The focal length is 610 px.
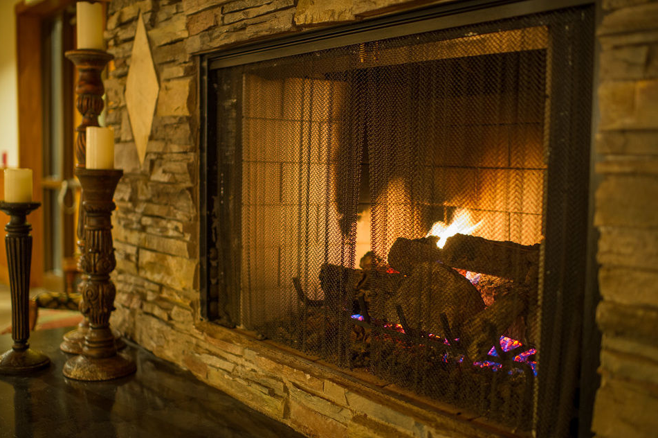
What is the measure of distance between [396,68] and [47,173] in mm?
4296

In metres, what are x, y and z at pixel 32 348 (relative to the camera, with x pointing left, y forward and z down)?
(1.41, 2.89, 0.61)

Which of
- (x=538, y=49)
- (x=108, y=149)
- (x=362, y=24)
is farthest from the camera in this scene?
(x=108, y=149)

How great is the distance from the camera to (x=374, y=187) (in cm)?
184

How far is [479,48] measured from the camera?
5.18ft

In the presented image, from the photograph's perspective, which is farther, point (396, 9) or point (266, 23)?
point (266, 23)

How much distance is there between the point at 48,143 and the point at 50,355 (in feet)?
9.62

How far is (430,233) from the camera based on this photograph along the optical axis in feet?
5.71

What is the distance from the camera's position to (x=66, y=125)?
4907 millimetres

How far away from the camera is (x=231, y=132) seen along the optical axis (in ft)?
8.05

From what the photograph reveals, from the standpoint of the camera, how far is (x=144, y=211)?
9.59 ft

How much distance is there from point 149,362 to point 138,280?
44cm

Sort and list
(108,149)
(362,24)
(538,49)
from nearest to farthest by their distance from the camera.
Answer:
1. (538,49)
2. (362,24)
3. (108,149)

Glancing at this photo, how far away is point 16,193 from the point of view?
98.1 inches

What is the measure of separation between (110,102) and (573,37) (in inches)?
96.8

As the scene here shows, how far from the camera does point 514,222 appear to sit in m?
1.59

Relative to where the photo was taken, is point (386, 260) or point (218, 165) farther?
point (218, 165)

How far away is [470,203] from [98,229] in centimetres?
153

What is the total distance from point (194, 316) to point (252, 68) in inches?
42.6

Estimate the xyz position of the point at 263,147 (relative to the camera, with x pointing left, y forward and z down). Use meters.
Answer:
(0.24, 2.26, -0.27)

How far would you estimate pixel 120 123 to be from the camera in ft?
10.0

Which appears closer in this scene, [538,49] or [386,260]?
[538,49]

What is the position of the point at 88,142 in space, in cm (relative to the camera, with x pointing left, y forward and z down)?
(95, 241, -30)
